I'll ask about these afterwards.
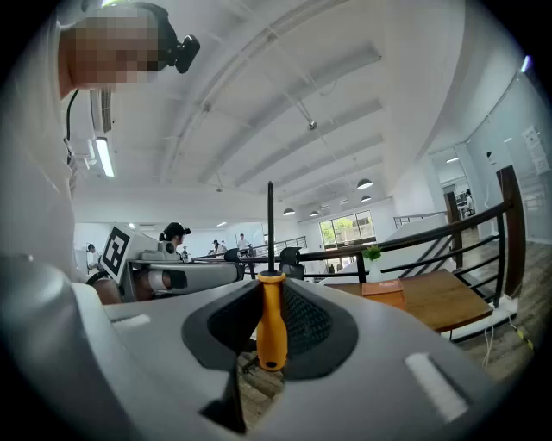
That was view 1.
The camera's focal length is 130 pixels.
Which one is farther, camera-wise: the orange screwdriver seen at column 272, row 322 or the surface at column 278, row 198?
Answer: the surface at column 278, row 198
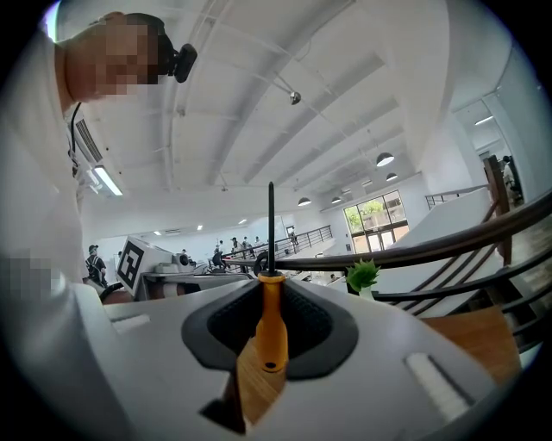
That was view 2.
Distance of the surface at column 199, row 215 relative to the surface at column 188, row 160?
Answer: 2.29 meters
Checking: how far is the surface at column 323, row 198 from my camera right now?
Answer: 6.77 meters
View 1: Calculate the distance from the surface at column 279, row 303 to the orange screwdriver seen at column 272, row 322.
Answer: 0.02 meters
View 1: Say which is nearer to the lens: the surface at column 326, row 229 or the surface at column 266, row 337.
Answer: the surface at column 266, row 337
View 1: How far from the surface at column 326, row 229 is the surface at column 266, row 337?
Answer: 7.52 meters
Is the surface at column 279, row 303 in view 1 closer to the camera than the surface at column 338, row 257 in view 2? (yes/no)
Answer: yes
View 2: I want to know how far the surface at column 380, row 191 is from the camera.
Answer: 5.25 meters
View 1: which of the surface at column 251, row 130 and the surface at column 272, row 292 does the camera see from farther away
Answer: the surface at column 251, row 130
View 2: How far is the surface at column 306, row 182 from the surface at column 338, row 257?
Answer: 5.80 meters
